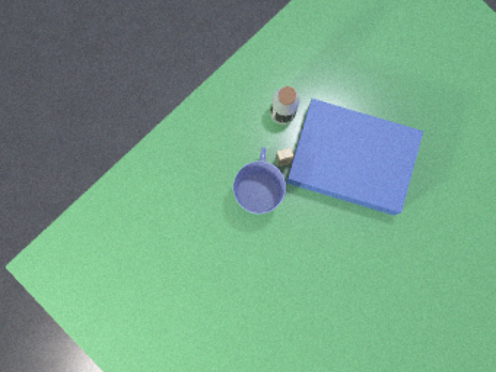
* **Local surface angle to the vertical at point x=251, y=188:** 90 degrees
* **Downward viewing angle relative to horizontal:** 82 degrees
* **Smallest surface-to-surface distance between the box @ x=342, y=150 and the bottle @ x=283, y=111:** 19 mm
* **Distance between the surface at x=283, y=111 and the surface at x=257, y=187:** 153 mm
